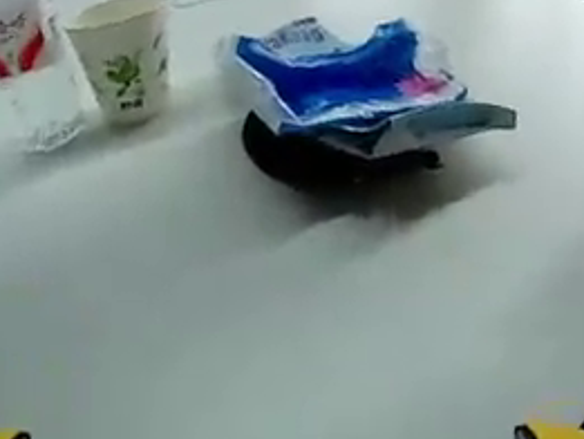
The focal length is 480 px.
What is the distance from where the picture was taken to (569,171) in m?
0.269

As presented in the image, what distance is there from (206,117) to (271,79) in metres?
0.096

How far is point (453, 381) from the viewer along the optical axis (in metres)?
0.175

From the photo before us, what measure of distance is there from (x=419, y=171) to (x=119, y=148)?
19.5 centimetres

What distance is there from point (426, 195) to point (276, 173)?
0.086m

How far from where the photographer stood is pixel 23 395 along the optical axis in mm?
171

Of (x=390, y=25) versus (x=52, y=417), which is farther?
(x=390, y=25)

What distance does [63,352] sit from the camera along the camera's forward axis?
188mm

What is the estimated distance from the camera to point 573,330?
18.6 centimetres

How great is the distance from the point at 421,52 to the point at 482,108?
71 millimetres

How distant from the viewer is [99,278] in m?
0.220

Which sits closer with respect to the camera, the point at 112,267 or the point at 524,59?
the point at 112,267

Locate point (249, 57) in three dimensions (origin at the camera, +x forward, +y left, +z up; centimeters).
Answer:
(23.9, 2.2, 8.6)

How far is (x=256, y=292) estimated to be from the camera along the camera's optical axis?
211 millimetres

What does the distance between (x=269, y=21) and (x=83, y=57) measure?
0.239 m

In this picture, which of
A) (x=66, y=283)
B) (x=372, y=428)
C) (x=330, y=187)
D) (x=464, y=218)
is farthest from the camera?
(x=330, y=187)

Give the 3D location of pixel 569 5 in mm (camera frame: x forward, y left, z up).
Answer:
(552, -407, 312)

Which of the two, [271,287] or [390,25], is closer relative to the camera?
[271,287]

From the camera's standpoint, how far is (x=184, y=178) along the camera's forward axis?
27.5 cm

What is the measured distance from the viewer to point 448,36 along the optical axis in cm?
43.0

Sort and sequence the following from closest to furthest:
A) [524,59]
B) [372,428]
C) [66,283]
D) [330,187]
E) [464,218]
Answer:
[372,428] < [66,283] < [464,218] < [330,187] < [524,59]

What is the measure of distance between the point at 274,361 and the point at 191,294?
2.07 inches

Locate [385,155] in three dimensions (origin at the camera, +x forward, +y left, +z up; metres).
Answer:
(0.248, -0.050, 0.034)
